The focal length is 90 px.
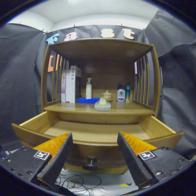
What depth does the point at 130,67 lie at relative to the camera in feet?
2.064

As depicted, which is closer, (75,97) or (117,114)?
(117,114)

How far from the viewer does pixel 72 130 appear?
0.391m

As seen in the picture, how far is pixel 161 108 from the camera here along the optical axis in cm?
80.3

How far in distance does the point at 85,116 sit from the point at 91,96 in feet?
0.822

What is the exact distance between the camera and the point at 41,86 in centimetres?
36.6

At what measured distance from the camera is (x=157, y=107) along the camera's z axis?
327mm

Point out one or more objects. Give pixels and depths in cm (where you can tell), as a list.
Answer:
- drawer knob [91,163]
- blue cloth [87,100]: 56.1 cm
- small lidded pot [107,96]: 59.5 cm
- pump bottle [88,88]: 62.8 cm
- countertop [126,107]: 46.7 cm

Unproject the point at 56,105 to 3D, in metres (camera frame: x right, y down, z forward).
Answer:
(-0.232, 0.049, 0.444)

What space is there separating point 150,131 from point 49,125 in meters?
0.481

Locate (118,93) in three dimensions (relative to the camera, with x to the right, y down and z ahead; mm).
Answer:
(147, -36, 633)

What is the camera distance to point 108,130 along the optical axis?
39.9 centimetres

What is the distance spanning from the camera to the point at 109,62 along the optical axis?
635 millimetres

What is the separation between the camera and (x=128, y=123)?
18.31 inches

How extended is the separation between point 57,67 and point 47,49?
0.166 meters

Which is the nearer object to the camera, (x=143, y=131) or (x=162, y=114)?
(x=143, y=131)

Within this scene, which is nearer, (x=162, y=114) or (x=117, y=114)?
(x=117, y=114)

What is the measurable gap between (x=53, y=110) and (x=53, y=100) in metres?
0.135
